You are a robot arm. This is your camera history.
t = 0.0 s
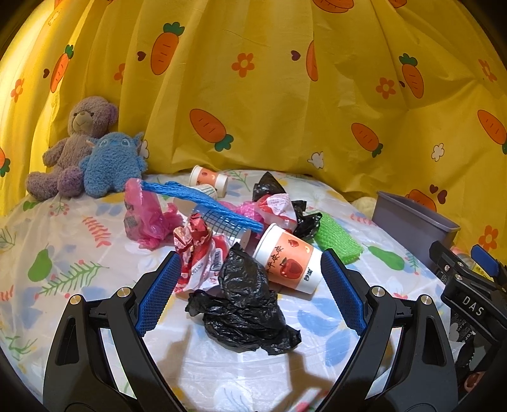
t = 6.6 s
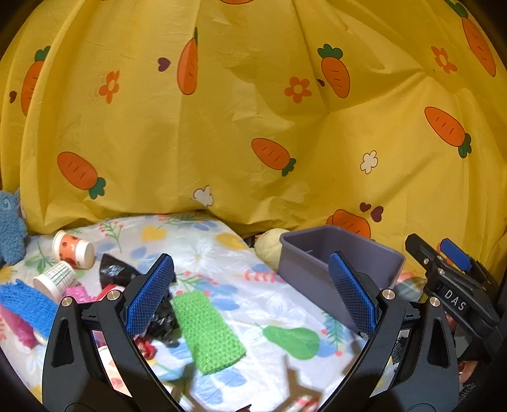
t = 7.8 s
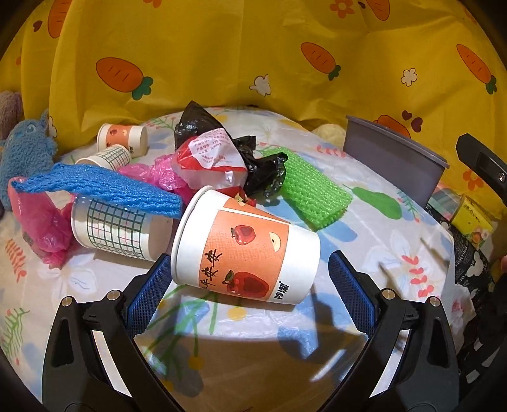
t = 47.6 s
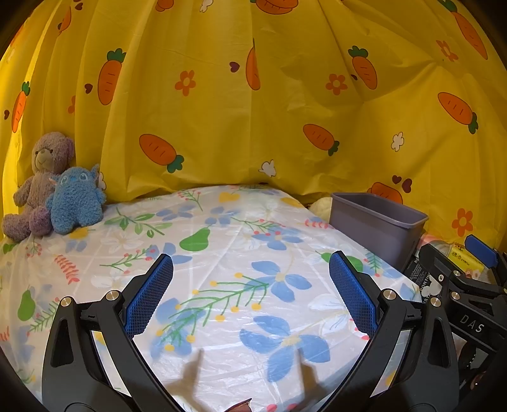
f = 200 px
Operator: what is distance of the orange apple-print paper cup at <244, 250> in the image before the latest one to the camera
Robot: roughly 4.0 inches
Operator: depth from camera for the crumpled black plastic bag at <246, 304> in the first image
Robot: roughly 5.8 inches
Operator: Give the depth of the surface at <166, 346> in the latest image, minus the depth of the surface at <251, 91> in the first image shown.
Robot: -13.3 inches
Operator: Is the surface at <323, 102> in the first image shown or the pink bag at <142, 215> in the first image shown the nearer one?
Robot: the pink bag at <142, 215> in the first image shown
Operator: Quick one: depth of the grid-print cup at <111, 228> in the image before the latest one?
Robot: roughly 4.5 inches
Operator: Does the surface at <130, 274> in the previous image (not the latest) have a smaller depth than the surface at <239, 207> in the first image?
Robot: yes
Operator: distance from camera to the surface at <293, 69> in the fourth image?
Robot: roughly 21.5 inches
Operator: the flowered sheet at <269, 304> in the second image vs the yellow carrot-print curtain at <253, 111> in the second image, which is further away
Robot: the yellow carrot-print curtain
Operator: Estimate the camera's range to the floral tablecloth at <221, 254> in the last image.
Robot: roughly 13.5 inches
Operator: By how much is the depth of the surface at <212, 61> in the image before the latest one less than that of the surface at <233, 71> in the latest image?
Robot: 3.5 inches
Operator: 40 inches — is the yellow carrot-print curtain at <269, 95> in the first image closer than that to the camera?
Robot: yes
